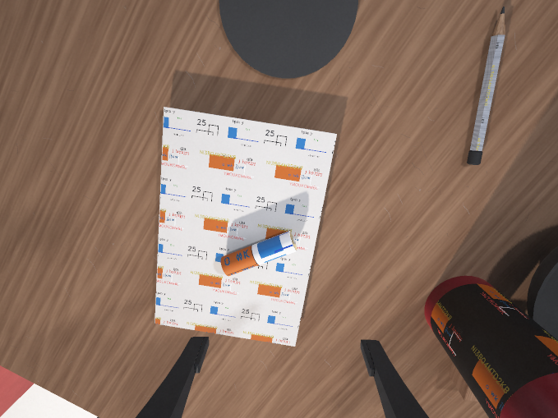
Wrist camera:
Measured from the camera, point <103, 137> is 26.9 cm away.
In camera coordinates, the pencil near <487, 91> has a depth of 23.3 cm.
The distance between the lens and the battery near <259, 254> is 25.7 cm.
